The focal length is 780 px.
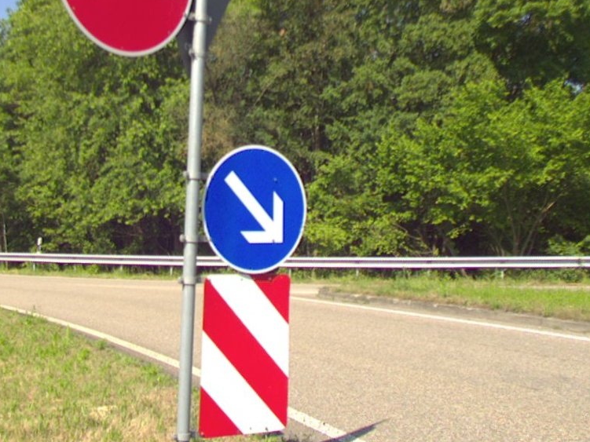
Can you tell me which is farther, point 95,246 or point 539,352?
point 95,246

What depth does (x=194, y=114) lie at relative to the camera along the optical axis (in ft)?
105

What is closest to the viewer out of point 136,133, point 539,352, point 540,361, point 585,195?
point 540,361

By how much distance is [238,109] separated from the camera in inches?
1392

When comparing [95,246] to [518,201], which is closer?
[518,201]

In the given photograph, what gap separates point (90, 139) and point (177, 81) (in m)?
5.93

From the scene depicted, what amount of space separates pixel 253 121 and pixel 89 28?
111 ft

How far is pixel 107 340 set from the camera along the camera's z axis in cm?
962

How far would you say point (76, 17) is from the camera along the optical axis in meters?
2.99

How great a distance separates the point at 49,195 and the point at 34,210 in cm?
162

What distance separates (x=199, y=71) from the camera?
34.1 metres

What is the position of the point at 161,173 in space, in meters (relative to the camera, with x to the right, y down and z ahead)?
(-5.50, -1.93, 31.66)

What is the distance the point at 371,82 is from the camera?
109ft

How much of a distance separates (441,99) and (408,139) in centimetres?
203

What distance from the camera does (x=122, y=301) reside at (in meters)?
15.7

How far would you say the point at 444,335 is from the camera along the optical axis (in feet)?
35.7

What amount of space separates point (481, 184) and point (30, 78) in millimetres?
22644

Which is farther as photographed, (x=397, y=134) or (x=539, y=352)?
(x=397, y=134)

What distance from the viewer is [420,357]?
29.1ft

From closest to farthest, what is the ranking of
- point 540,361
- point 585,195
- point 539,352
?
1. point 540,361
2. point 539,352
3. point 585,195

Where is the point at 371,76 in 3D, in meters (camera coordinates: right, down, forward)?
(2.99, -5.77, 33.22)

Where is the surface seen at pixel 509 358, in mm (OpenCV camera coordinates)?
(2211, 1415, 8801)

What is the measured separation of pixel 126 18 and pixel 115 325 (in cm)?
845
